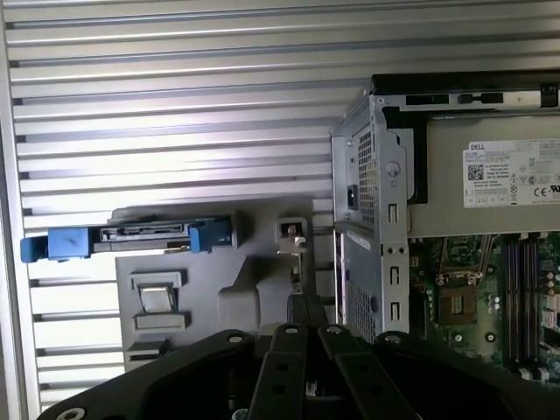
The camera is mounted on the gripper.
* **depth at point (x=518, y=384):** 84 mm
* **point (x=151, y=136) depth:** 374 mm
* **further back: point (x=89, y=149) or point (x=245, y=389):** point (x=89, y=149)
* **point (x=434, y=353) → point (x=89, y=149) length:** 389 mm
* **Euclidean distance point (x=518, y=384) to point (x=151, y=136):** 373 mm
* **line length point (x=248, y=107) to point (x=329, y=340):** 309 mm
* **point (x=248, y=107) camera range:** 373 mm
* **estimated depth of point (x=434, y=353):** 102 mm
